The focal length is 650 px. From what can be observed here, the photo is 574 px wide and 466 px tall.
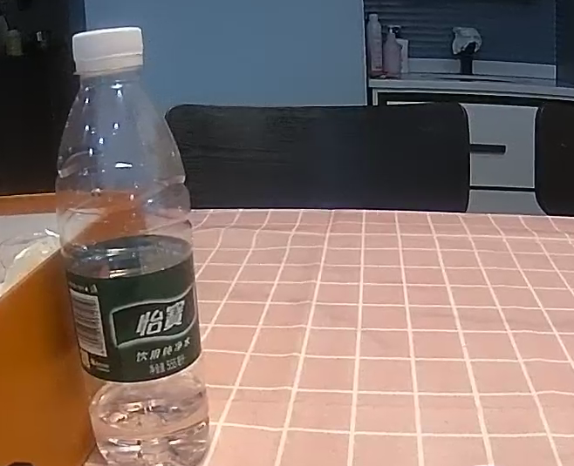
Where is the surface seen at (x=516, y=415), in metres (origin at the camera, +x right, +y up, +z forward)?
(0.133, -0.102, 0.347)

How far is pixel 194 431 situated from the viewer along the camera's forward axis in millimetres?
296

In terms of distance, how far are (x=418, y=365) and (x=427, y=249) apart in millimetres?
235

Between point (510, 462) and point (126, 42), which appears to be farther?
point (510, 462)

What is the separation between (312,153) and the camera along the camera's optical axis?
819 millimetres

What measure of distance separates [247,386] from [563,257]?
0.368 meters

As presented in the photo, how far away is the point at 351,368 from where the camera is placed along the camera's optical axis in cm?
41.1

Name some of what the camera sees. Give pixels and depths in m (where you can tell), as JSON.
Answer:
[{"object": "water bottle", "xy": [133, 260]}, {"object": "table", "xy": [528, 356], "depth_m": 0.415}]

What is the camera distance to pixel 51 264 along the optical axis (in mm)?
278

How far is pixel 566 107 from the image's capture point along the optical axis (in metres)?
0.824

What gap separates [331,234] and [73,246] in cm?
44.0

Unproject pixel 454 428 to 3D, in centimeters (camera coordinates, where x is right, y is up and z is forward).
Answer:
(9.3, -10.6, 34.1)

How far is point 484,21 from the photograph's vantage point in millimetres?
2350

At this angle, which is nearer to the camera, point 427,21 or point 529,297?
point 529,297

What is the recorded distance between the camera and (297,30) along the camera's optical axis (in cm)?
190.1

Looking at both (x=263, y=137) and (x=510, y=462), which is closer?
(x=510, y=462)

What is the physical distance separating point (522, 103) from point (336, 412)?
6.023 feet

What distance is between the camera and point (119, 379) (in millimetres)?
269
